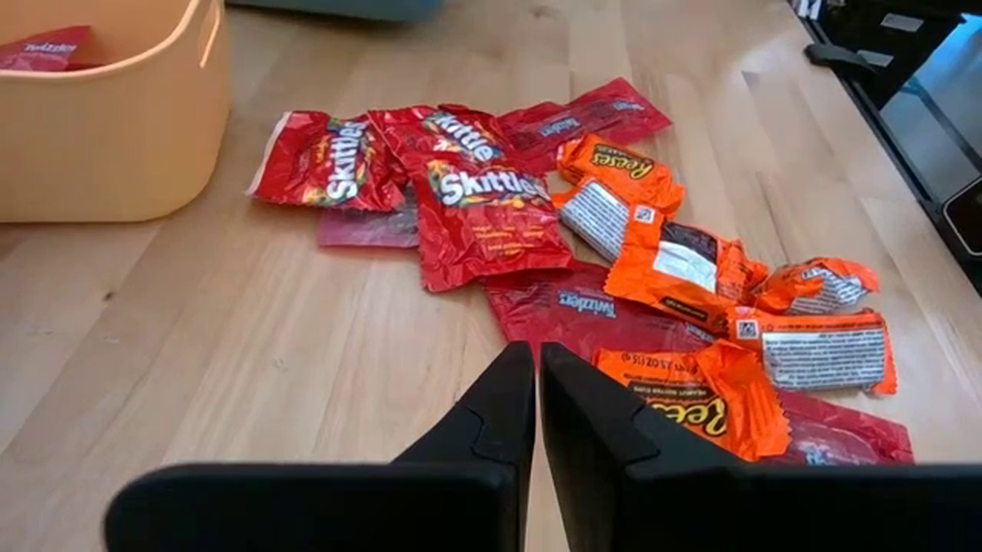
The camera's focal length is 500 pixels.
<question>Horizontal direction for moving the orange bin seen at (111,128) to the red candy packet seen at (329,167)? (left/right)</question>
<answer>right</answer>
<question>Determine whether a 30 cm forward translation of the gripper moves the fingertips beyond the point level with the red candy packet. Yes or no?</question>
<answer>yes</answer>
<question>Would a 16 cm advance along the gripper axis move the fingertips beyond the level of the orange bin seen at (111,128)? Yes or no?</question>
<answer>yes</answer>
